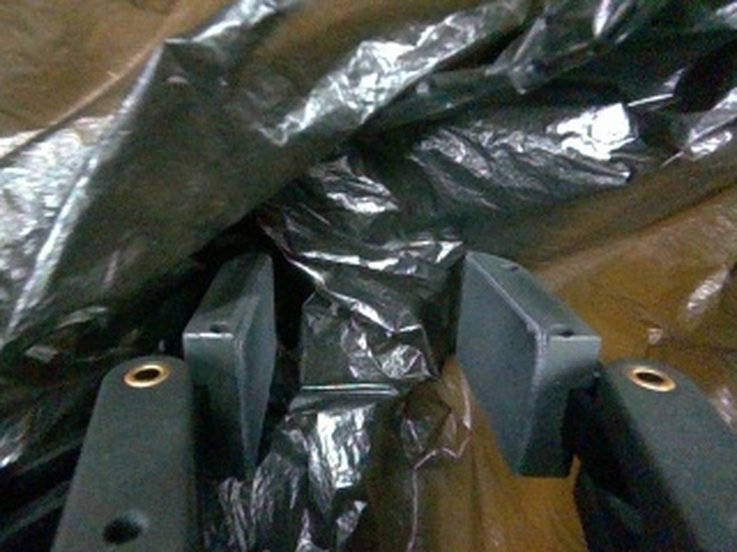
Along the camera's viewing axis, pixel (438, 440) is 12.5 centimeters out.
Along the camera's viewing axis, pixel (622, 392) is 7.0 centimeters out.
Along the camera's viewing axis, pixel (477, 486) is 12.4 centimeters out.
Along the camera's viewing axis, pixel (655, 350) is 13.0 centimeters out.
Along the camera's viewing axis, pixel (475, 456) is 12.4 centimeters out.
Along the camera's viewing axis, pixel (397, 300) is 10.9 centimeters out.
